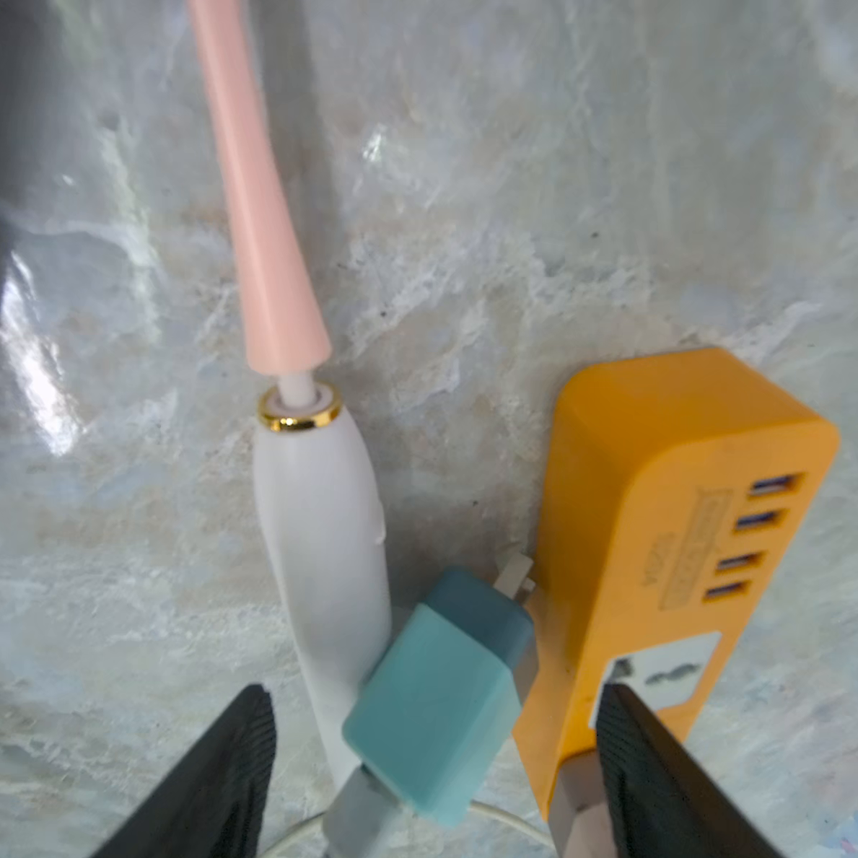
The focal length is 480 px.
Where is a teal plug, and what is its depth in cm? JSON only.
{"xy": [426, 729], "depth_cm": 10.3}
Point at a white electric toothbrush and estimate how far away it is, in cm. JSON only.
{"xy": [311, 464], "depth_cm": 8.3}
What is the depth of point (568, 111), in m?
0.082
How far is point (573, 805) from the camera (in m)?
0.138
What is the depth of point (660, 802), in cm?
7.0
